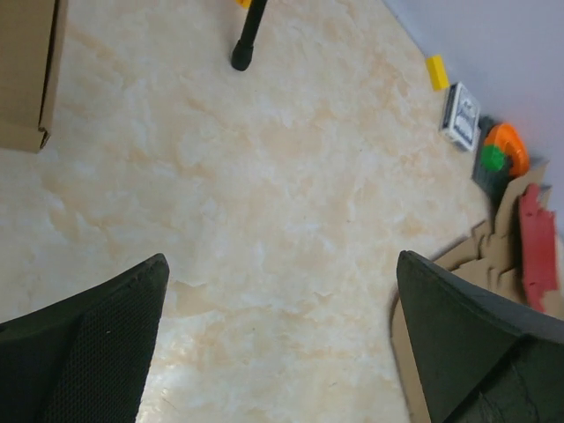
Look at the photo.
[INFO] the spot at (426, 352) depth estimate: 0.12m
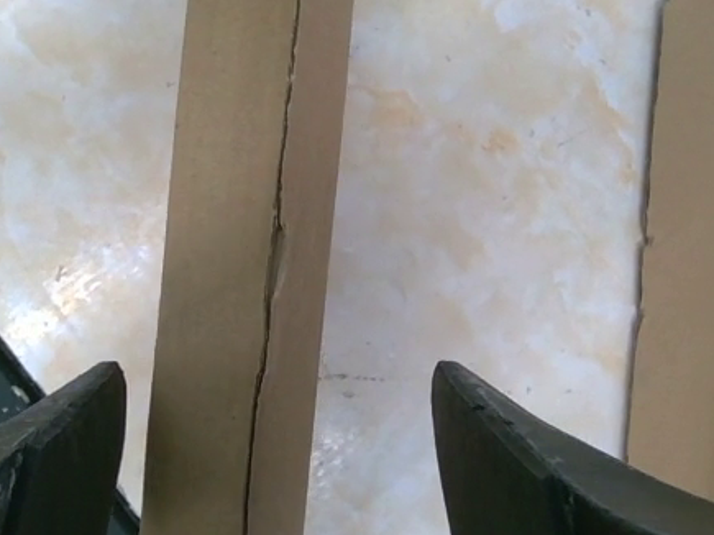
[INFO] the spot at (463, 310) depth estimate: 0.30m
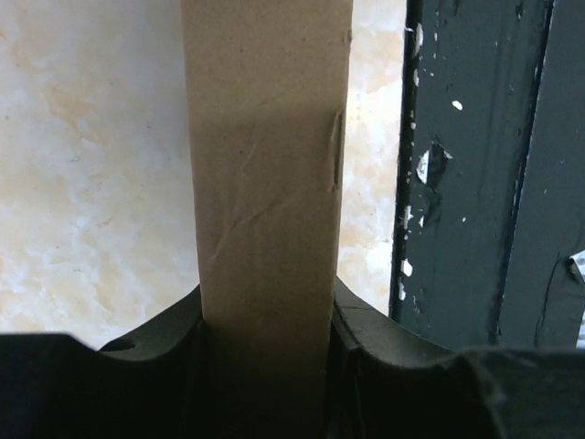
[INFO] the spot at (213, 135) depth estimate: 0.07m
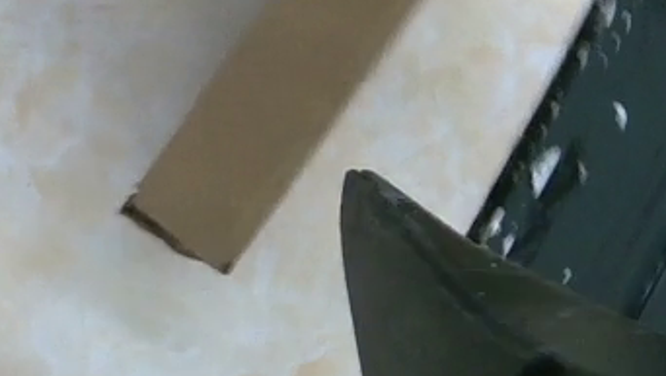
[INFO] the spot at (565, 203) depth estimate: 0.34m
